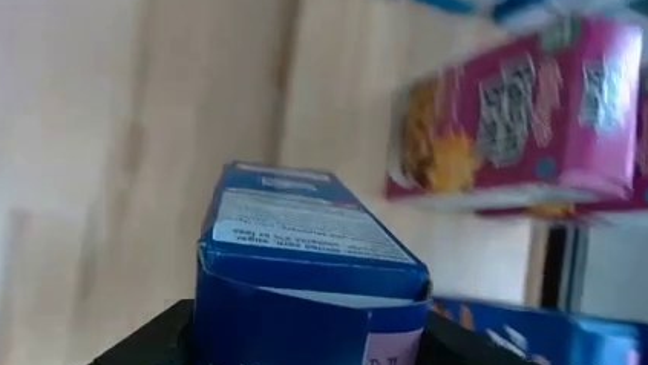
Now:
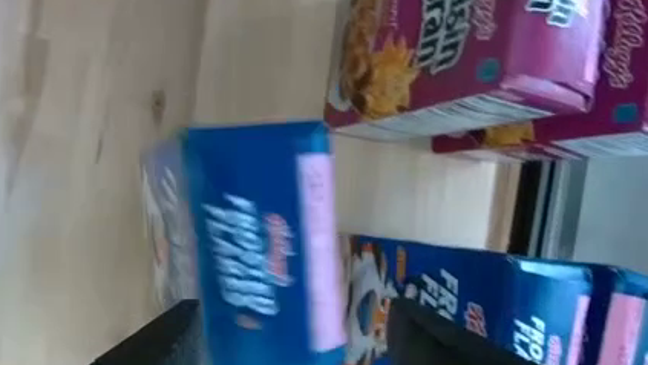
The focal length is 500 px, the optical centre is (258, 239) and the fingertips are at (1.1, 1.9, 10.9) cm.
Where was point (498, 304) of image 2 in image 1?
[563, 358]
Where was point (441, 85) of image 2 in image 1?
[503, 175]
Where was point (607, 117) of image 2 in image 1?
[641, 198]
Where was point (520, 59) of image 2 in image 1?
[573, 161]
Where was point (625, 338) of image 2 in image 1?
out of view
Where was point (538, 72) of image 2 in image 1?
[589, 171]
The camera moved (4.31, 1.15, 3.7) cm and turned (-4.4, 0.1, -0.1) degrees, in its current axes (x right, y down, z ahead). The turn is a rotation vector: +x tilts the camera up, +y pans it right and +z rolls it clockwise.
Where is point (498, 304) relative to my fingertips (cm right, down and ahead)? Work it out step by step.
Match in image 1: (563, 358)
Lens distortion: small
With the camera's turn undone = (563, 358) rotated by (4.4, -0.1, 0.1) degrees = (557, 318)
Shift in x = 557 - 498 = 59 px
Pixels from centre = 557 - 258 = 299 px
Depth = (focal length * move right - pixels from centre * move ahead) / shift = (500 * 4.31 - 299 * 3.7) / 59 = (2155 - 1106.3) / 59 = 1048.7 / 59 = 17.8 cm
Right of the camera = (x - centre x) * depth / focal length = (498 - 258) * 17.8 / 500 = 8.5 cm
Down from the camera = (y - centre y) * depth / focal length = (304 - 239) * 17.8 / 500 = 2.3 cm
From the fingertips = (right, down, depth) - fingertips = (8.5, 2.3, 17.8) - (1.1, 1.9, 10.9) = (7.4, 0.4, 6.9) cm
Would closing now pinch that exact spot? no
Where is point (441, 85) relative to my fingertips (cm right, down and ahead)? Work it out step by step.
Match in image 1: (503, 175)
Lens distortion: small
With the camera's turn undone = (503, 175) rotated by (4.4, -0.1, 0.1) degrees = (505, 136)
Shift in x = 505 - 441 = 64 px
Pixels from centre = 505 - 258 = 247 px
Depth = (focal length * move right - pixels from centre * move ahead) / shift = (500 * 4.31 - 247 * 3.7) / 64 = (2155 - 913.9) / 64 = 1241.1 / 64 = 19.4 cm
Right of the camera = (x - centre x) * depth / focal length = (441 - 258) * 19.4 / 500 = 7.1 cm
Down from the camera = (y - centre y) * depth / focal length = (85 - 239) * 19.4 / 500 = -6.0 cm
From the fingertips = (right, down, depth) - fingertips = (7.1, -6.0, 19.4) - (1.1, 1.9, 10.9) = (6.0, -7.9, 8.5) cm
Would closing now pinch that exact spot? no
